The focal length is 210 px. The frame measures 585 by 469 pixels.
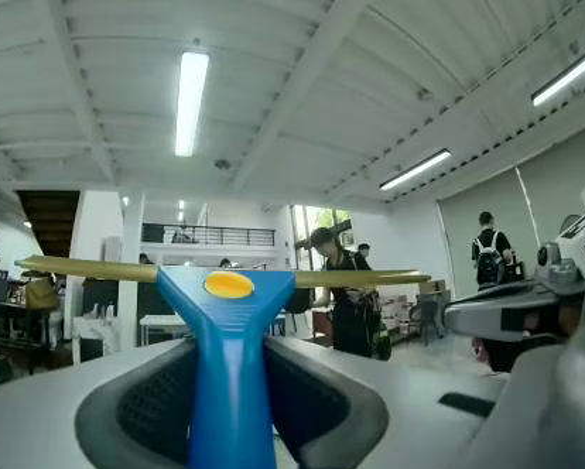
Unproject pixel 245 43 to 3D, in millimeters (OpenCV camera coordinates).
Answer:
(-281, -1582, 1398)

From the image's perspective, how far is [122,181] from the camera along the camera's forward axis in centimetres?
260.0

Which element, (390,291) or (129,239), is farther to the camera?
(390,291)

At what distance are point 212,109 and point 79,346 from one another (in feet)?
10.546

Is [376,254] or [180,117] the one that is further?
[376,254]

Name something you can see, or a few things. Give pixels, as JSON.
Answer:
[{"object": "blade", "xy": [82, 269]}, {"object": "handle", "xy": [233, 413]}]

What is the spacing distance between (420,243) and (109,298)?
241.08 inches

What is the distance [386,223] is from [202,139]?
475.6cm

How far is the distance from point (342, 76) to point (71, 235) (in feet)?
16.902

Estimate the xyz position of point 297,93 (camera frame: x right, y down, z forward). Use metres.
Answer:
(0.106, -1.284, 1.812)

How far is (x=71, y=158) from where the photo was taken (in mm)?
1955

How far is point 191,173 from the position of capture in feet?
10.320

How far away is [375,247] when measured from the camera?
5805mm

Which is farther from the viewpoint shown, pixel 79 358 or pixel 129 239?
pixel 129 239

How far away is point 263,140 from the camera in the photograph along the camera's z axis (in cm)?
241.9

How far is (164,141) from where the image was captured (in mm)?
2308

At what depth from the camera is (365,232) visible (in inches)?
240.44

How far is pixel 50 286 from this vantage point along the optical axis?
1.941 metres
